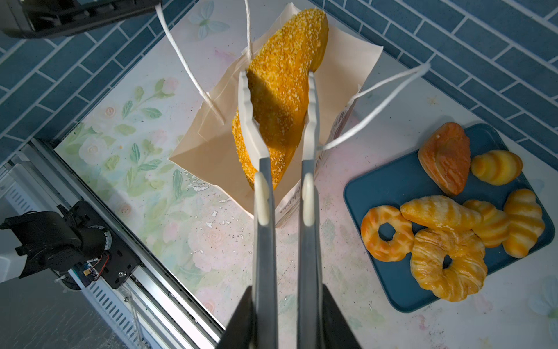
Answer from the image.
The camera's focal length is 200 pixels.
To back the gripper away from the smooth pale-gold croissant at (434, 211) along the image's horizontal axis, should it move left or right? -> left
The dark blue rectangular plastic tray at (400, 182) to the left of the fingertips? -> No
